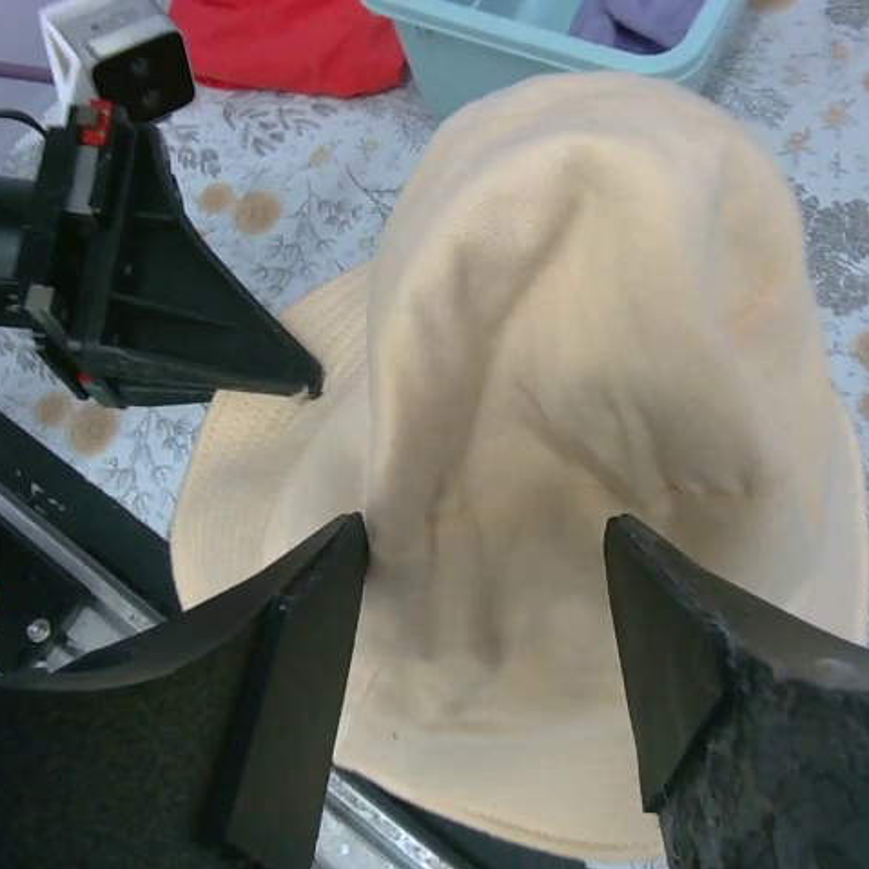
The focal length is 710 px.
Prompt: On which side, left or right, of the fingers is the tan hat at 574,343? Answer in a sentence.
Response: The tan hat at 574,343 lies to the gripper's right.

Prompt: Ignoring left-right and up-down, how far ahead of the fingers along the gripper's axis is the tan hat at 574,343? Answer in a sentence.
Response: The approach-axis offset between the TCP and the tan hat at 574,343 is 3.3 centimetres.

